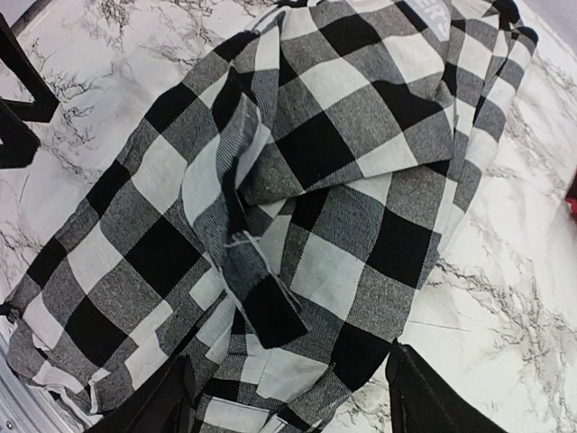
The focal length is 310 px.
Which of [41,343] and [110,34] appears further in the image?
[110,34]

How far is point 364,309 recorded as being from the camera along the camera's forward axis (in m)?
0.178

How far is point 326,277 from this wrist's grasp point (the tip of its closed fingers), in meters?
0.096

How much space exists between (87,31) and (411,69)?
1.037 feet

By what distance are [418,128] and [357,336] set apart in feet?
0.440

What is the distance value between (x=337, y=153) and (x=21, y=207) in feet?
0.902

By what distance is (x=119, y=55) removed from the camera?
238 millimetres

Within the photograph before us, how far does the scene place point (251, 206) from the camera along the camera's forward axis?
0.196m

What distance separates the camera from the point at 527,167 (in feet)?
0.721

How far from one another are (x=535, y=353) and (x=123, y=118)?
0.413m

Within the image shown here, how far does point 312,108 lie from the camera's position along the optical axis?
7.44 inches

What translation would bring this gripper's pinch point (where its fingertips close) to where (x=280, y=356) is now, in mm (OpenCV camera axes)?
(-1, 38, 89)

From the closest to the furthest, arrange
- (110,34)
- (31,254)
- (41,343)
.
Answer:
(41,343) < (31,254) < (110,34)

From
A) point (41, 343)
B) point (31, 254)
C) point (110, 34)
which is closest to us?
point (41, 343)

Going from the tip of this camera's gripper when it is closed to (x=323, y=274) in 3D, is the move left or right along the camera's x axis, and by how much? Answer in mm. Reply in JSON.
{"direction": "right", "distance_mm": 24}

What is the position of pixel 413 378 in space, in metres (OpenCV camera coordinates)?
(0.038, 0.047, 0.075)

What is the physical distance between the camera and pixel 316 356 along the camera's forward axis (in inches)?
7.26

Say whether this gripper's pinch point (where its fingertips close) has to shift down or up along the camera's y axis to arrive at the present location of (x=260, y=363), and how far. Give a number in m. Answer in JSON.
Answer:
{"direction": "down", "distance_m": 0.042}

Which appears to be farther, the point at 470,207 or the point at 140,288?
the point at 470,207

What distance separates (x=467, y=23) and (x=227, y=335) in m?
0.335

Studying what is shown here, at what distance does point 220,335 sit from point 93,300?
0.090 metres

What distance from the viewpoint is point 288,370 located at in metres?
0.182

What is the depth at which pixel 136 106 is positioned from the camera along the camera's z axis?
22.8cm

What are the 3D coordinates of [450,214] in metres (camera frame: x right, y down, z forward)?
(0.118, 0.000, 0.195)

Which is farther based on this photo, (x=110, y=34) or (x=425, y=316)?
(x=110, y=34)

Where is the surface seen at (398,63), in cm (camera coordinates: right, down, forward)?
(8.3, -10.7, 19.2)

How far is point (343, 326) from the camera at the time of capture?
17.9 centimetres
